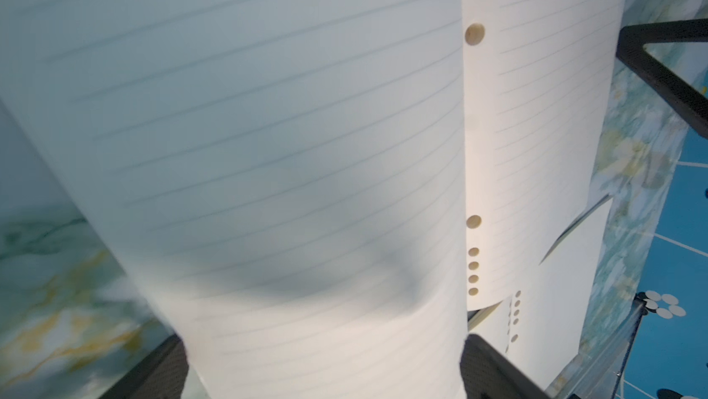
Q1. find the forward offset of the notebook near (303, 126) from the fingertips along the gripper's pointing direction
Answer in cm.
A1. 1.8 centimeters

Q2. To get the tool pointing straight at the notebook near (303, 126), which way do I go and by how much, in cm?
A2. 0.4 centimeters to the left, 6.7 centimeters up

